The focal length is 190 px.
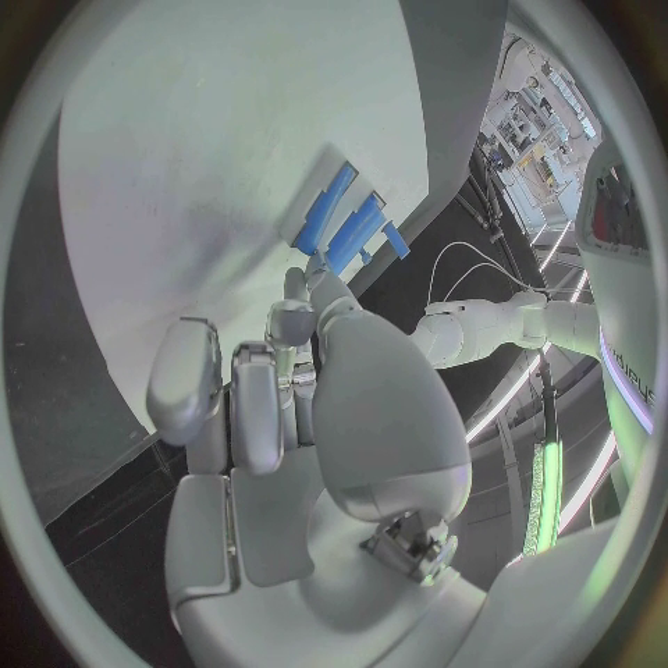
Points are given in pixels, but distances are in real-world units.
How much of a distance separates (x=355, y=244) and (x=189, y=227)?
0.376 ft

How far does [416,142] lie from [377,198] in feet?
0.243

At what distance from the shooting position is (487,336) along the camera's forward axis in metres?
0.320

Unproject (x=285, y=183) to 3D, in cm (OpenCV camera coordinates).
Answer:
(-2.2, -6.5, 8.9)

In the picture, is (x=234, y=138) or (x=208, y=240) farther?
(x=208, y=240)

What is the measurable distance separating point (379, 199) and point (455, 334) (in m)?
0.303

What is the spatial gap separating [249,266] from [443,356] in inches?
13.93

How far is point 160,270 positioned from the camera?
6.8 centimetres

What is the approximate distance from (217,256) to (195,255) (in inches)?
0.58

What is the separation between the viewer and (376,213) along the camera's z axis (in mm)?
128

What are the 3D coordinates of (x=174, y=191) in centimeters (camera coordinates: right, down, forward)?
(-5.7, -4.2, 4.9)

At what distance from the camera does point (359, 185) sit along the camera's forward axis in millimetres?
111

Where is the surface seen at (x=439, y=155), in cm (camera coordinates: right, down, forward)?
(14.6, -18.7, 17.9)

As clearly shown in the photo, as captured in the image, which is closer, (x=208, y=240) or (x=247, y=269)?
(x=208, y=240)

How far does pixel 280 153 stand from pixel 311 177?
0.028 meters

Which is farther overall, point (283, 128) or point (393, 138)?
point (393, 138)

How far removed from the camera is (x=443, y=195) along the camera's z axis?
14.93 inches

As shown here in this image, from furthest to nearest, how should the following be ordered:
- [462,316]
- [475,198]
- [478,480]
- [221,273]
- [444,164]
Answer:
[478,480] > [475,198] > [462,316] > [444,164] > [221,273]

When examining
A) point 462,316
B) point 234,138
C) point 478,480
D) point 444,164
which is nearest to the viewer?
point 234,138

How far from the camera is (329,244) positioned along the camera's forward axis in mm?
146

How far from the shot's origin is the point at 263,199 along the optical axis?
88mm

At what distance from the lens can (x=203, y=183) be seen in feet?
0.184

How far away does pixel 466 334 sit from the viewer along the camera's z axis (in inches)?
12.97
